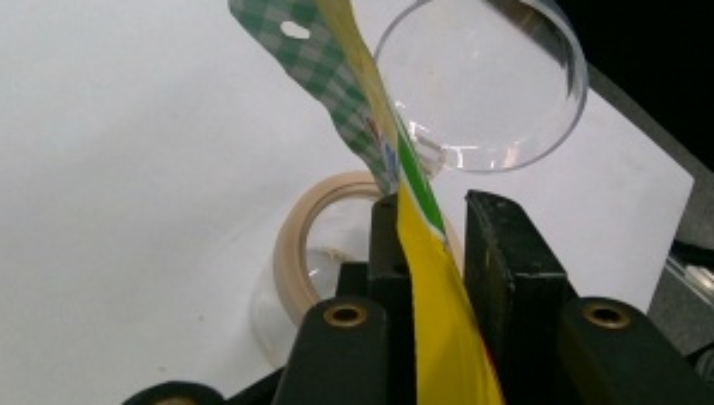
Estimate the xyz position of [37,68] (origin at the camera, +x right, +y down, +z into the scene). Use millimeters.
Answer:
(-177, -74, 303)

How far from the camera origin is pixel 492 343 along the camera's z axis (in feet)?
0.279

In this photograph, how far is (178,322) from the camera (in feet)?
0.877

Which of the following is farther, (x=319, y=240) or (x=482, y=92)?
(x=319, y=240)

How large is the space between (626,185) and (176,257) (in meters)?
0.341

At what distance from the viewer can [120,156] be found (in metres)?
0.296

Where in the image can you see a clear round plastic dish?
[482,73]

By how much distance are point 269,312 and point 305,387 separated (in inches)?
9.03

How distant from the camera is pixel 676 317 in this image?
1.224 meters

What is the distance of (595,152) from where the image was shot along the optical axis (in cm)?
41.2

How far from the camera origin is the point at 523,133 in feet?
0.677

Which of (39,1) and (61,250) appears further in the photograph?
(39,1)

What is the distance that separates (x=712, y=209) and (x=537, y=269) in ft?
5.357

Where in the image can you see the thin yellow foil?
(446, 396)

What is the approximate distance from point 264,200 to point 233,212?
0.020 meters

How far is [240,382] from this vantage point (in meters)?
0.263

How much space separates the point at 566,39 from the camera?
0.578ft

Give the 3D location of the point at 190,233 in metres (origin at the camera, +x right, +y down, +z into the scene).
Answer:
(-0.090, 0.017, 0.288)

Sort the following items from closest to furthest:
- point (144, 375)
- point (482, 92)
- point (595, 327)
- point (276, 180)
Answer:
point (595, 327) < point (482, 92) < point (144, 375) < point (276, 180)
